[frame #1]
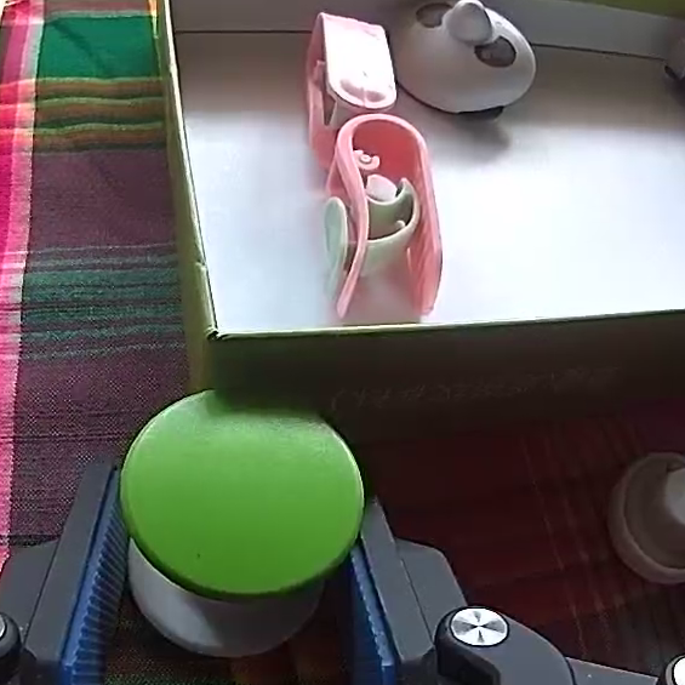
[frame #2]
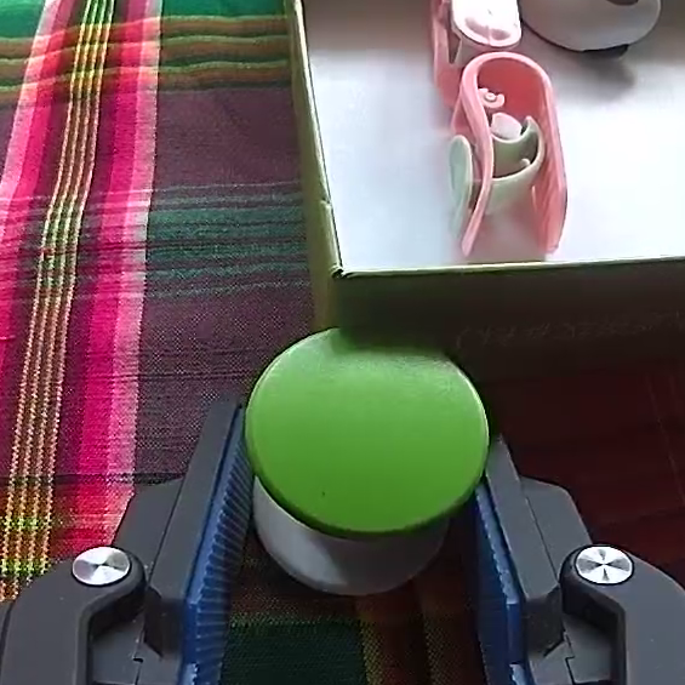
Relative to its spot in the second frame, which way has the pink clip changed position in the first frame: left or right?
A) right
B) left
B)
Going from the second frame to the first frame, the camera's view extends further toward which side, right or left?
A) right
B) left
A)
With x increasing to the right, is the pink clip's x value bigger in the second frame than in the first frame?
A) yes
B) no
A)
